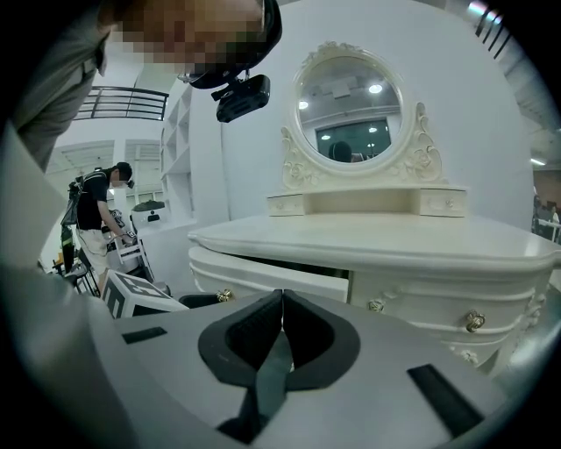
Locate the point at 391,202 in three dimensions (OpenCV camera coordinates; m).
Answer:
(0.361, -0.082, 0.370)

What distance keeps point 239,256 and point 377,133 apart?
24.02 inches

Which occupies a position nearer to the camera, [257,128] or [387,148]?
[387,148]

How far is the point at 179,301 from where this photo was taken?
0.160 m

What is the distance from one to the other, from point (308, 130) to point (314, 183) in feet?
0.812

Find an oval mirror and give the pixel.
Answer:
[351,109]

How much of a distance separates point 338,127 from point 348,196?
0.980 ft

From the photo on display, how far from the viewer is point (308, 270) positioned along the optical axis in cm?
19.3

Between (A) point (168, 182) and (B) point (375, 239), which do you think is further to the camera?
(A) point (168, 182)

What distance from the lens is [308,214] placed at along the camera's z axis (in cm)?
47.8

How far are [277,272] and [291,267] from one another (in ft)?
0.081

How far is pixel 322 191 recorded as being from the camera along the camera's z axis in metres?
0.447

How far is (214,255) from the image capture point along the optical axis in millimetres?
276

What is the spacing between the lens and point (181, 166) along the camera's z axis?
2.873ft

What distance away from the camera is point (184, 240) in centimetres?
64.2

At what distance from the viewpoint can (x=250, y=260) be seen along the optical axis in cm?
24.6

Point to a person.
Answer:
[91, 210]

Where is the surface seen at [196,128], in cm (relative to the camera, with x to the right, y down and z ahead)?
(-55.5, -62.7, 64.2)
